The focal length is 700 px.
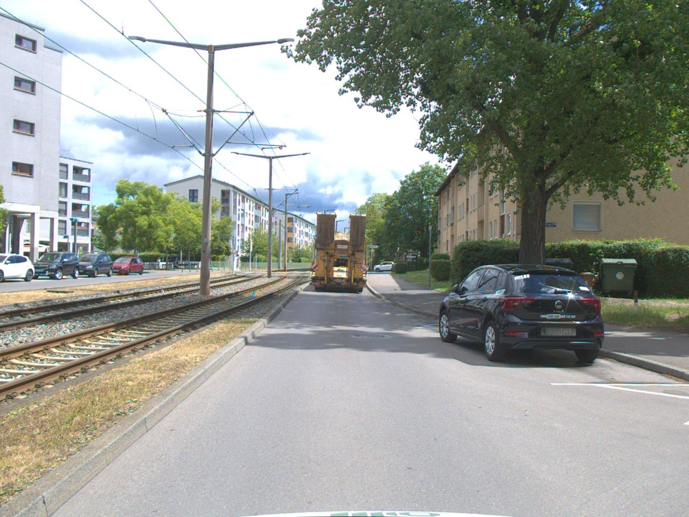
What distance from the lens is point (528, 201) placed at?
24228mm

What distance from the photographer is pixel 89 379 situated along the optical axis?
26.8 ft

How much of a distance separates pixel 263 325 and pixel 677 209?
26266 millimetres

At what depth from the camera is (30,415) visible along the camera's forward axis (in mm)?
6351

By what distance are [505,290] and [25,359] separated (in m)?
7.62

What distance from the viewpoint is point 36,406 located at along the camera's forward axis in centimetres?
678

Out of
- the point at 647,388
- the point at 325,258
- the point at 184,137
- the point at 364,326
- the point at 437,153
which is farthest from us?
the point at 325,258

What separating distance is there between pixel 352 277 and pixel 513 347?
21.5m

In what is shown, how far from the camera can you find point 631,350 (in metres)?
11.2

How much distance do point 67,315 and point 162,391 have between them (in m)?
11.4

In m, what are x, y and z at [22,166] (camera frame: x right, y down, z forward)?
(-22.34, -6.03, 48.29)

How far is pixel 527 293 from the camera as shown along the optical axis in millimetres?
10296

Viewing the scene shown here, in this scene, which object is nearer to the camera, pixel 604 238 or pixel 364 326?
pixel 364 326

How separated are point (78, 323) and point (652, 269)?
20.8 metres

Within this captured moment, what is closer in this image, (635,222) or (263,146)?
(263,146)

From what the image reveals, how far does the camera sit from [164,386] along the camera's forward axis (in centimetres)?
780

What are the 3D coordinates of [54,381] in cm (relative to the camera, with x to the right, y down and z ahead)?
(-372, 150, 897)

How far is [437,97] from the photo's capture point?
20.7 metres

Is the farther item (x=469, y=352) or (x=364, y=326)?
(x=364, y=326)

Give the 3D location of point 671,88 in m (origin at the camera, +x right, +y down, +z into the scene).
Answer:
(8.85, -4.40, 18.75)

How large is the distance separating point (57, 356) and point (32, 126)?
139ft

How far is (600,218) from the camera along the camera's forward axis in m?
33.9

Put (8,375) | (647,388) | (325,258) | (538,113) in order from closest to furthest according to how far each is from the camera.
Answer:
(647,388), (8,375), (538,113), (325,258)
